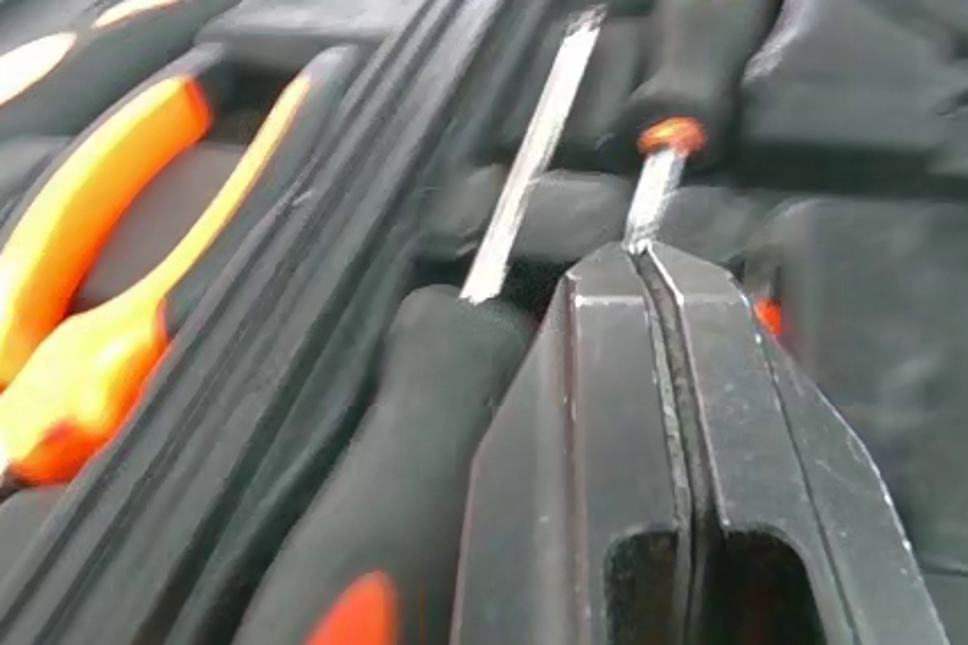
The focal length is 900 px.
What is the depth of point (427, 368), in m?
0.124
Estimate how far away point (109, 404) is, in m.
0.131
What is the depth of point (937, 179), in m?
0.156
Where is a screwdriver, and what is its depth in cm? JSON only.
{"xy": [716, 1], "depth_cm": 18.1}
